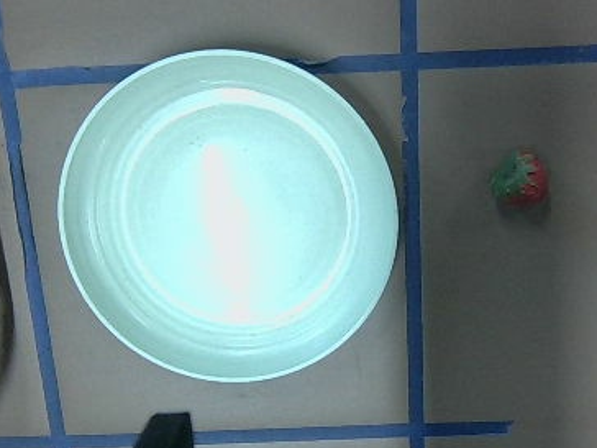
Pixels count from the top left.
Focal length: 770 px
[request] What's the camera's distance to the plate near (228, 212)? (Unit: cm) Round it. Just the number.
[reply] 47
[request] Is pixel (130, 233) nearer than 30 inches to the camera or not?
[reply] yes
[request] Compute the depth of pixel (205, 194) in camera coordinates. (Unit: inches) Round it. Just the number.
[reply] 18
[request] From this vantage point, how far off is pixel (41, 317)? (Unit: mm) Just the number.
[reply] 504
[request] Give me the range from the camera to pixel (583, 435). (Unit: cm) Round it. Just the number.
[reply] 49
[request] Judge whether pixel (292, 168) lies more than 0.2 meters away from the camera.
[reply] yes
